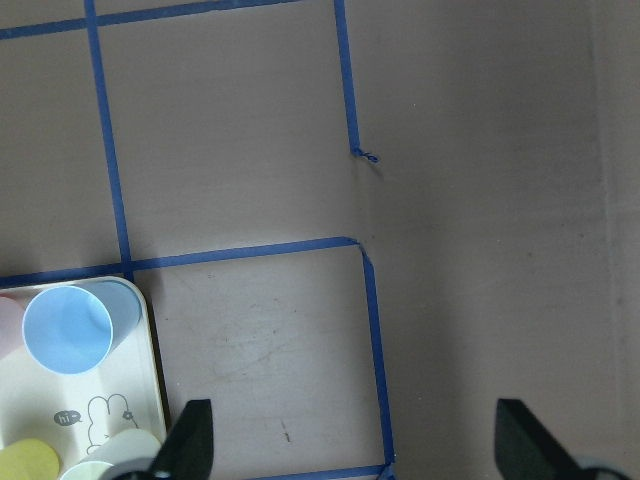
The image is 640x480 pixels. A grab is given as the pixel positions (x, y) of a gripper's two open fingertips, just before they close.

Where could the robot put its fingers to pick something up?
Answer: [[62, 278], [108, 366]]

